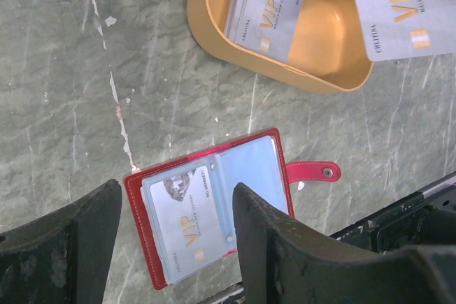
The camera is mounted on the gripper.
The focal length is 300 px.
### How far does the arm still need to advance before the fingertips are even with the white VIP credit card near (417, 22)?
Approximately 7.7 cm.

### Lateral offset direction of the white VIP credit card near (417, 22) relative to the TCP: left or right?
Right.

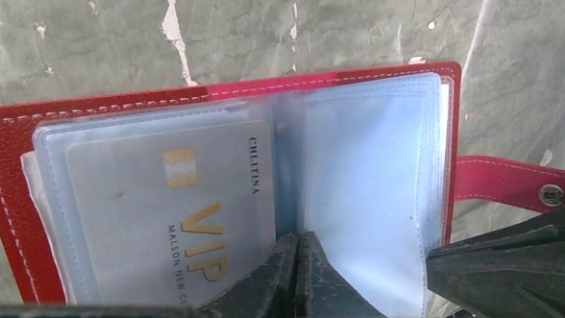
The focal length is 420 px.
### Lateral offset direction of the pale credit card near (172, 187) relative to the TCP: left or right?
Left.

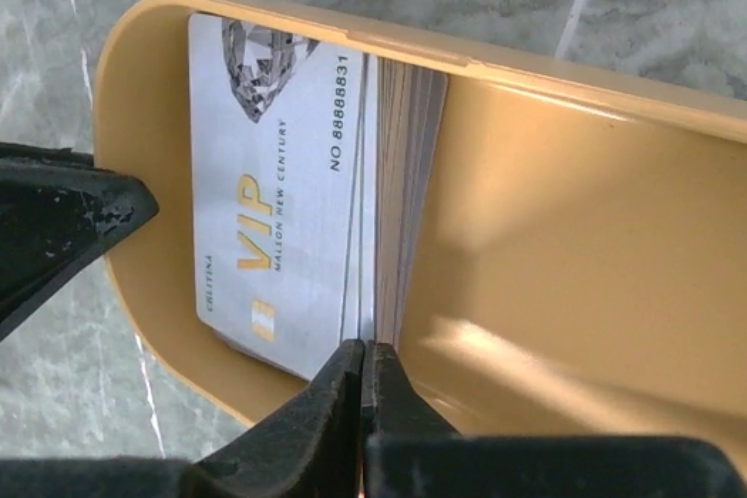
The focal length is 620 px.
### Lateral offset direction of the white VIP credit card near (276, 81) relative to the TCP: left or right?
Left.

